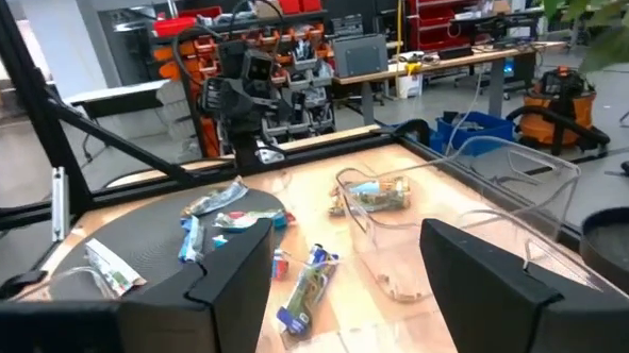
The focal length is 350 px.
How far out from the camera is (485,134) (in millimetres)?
2607

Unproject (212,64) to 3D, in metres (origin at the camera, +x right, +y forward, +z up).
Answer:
(-0.660, 2.213, 0.725)

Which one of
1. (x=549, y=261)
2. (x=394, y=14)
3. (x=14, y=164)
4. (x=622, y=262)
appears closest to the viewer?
(x=622, y=262)

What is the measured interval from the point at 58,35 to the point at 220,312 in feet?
18.502

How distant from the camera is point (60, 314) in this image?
0.034 m

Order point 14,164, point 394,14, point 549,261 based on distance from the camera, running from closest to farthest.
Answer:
point 549,261 < point 14,164 < point 394,14

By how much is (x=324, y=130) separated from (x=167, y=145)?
7.419ft

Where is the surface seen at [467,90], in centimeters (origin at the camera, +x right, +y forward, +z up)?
(188.6, 421.2, 105.6)

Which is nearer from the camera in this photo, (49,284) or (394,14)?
(49,284)

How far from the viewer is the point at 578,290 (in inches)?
2.44

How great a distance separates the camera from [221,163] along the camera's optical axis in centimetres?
88.1

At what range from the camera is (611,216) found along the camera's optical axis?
0.319 m

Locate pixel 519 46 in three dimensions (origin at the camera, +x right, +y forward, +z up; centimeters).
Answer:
(153.3, 253.6, 97.4)

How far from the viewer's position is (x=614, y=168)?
2.147 m

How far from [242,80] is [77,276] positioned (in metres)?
0.405

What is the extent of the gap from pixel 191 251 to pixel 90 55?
5048 mm

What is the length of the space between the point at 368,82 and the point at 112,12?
3725 millimetres

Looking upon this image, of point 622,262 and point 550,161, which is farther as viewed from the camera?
point 550,161

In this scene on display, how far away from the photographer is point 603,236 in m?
0.307

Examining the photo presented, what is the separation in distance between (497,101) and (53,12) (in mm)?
5170

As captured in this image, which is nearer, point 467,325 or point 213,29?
point 467,325

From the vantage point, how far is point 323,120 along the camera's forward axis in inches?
94.29

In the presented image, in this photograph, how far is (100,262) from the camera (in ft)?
1.598
